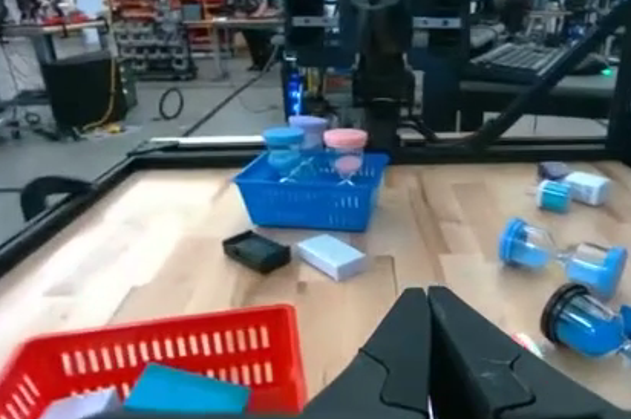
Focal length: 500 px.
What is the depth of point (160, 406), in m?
0.266
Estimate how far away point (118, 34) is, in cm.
473.1
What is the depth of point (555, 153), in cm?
74.6
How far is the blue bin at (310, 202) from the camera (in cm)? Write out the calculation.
Physical size ≈ 14.4 cm
Opposite edges: (241, 192), (377, 192)
Apparent size = 377 − 241 = 136 px
Depth = focal length × physical size / apparent size = 500 × 14.4 / 136 = 52.9 cm
